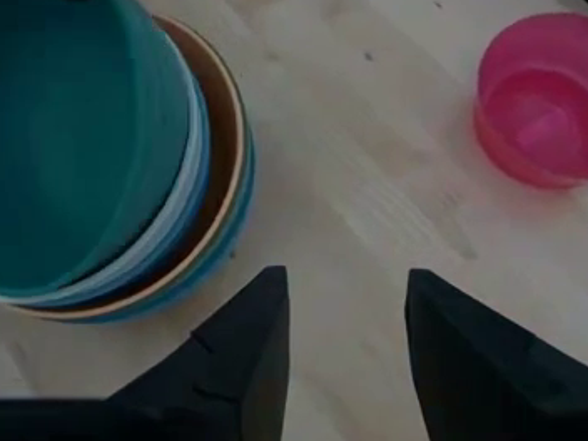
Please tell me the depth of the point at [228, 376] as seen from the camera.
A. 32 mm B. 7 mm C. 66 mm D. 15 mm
C.
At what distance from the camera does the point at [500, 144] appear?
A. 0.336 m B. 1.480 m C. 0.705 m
A.
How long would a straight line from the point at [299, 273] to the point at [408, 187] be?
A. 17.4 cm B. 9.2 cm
B.
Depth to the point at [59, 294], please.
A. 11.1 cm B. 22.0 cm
B.
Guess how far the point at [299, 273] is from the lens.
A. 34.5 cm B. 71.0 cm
A.
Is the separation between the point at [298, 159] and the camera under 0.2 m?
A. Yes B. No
B.
